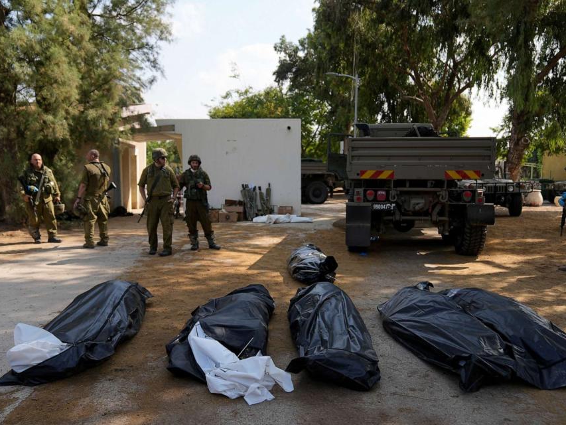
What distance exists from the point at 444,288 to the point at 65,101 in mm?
9206

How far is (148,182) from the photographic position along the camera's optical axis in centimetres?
758

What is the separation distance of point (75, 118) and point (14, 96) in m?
1.30

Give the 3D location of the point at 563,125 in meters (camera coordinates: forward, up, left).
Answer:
(15.23, 2.88, -9.32)

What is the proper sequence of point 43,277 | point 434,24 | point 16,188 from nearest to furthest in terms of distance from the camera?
point 43,277, point 16,188, point 434,24

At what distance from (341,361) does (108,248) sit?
21.4 feet

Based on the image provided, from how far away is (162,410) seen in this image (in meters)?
2.81

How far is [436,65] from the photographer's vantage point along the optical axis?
18.7 meters

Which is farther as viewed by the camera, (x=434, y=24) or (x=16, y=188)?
(x=434, y=24)

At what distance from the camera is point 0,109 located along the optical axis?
1024 centimetres

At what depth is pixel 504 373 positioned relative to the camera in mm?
2973

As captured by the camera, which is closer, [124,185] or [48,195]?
[48,195]

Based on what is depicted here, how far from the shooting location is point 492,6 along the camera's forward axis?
1030 centimetres

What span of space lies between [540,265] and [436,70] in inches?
541

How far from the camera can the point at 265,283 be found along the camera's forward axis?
5.85 meters

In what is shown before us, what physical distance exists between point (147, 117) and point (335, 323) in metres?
11.3

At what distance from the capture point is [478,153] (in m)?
7.13

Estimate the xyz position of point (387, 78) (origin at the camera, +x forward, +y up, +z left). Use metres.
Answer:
(18.62, 5.40, -4.21)

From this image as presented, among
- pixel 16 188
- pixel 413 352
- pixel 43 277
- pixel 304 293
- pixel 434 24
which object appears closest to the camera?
pixel 413 352

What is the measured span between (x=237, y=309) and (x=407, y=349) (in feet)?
4.60

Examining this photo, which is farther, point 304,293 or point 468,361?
point 304,293

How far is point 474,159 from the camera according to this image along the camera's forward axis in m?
7.12

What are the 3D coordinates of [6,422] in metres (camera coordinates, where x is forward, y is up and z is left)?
(2.69, -1.21, 1.59)
